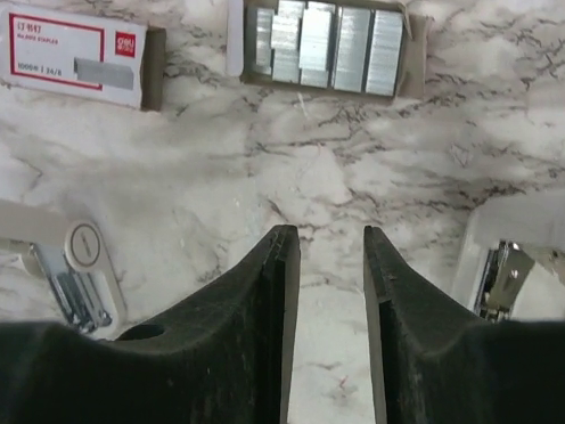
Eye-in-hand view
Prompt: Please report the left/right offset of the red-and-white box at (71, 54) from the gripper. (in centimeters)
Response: left by 11.5

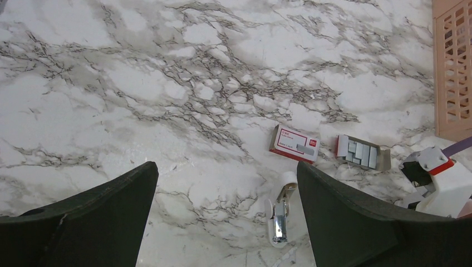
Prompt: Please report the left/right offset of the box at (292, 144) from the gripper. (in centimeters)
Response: right by 8.7

